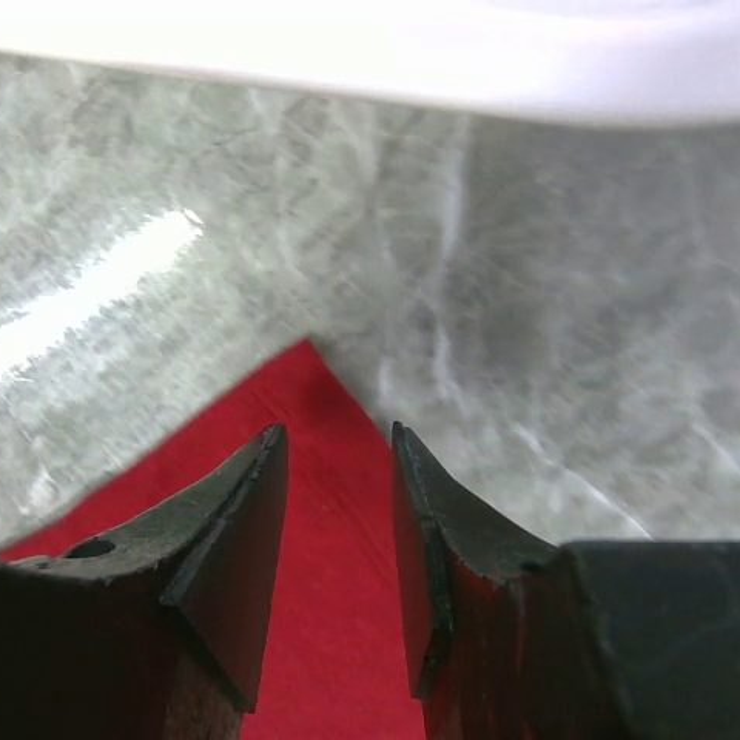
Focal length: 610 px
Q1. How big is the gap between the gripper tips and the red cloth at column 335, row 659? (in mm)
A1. 89

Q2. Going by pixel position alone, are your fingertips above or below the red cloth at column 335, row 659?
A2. above

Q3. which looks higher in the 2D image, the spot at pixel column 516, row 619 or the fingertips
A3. the fingertips

